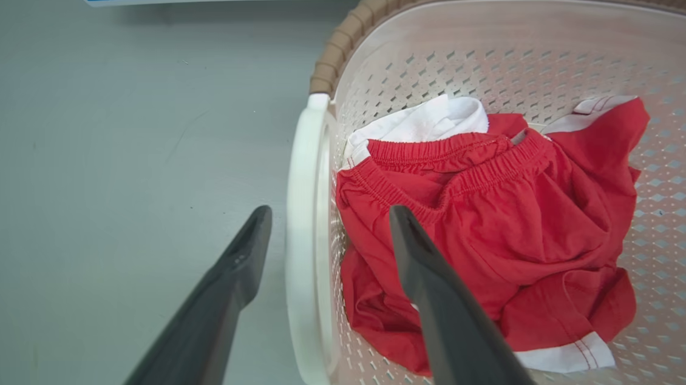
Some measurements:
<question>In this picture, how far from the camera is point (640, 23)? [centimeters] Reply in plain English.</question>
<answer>The distance between the lens and point (640, 23) is 15.4 centimeters.</answer>
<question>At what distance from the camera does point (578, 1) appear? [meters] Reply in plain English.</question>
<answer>Point (578, 1) has a depth from the camera of 0.142 meters.</answer>
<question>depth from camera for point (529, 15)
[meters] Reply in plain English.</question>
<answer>The estimated depth of point (529, 15) from the camera is 0.150 meters.</answer>
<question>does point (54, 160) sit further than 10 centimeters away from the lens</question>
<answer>yes</answer>
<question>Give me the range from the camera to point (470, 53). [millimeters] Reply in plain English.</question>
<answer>Along the camera's viewing axis, point (470, 53) is 178 millimeters out.</answer>
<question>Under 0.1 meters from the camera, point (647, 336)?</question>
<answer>no</answer>
